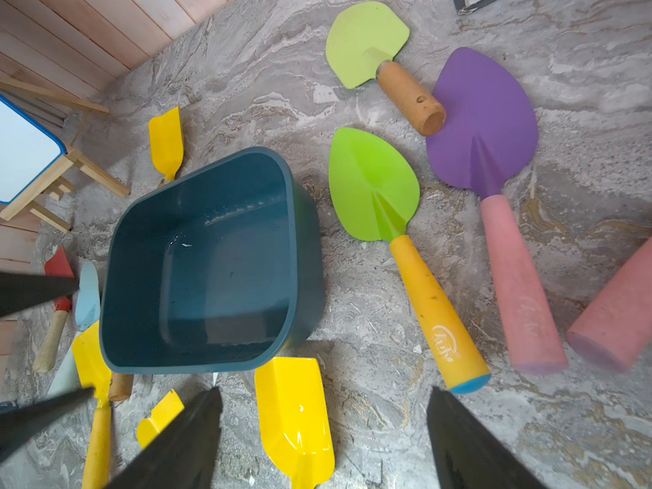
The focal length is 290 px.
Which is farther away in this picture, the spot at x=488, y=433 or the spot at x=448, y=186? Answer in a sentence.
The spot at x=448, y=186 is further.
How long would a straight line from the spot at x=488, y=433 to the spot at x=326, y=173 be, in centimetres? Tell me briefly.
24.5 centimeters or so.
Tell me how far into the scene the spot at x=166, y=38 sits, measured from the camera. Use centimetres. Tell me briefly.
About 51.2 centimeters.
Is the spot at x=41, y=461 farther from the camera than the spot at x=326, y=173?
yes
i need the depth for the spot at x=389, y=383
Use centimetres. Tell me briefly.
Close to 21.9 centimeters.
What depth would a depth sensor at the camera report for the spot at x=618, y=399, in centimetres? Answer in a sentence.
That's 16.1 centimeters.
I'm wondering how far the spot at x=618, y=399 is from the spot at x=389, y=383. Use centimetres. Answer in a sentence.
I'd say 13.0 centimeters.
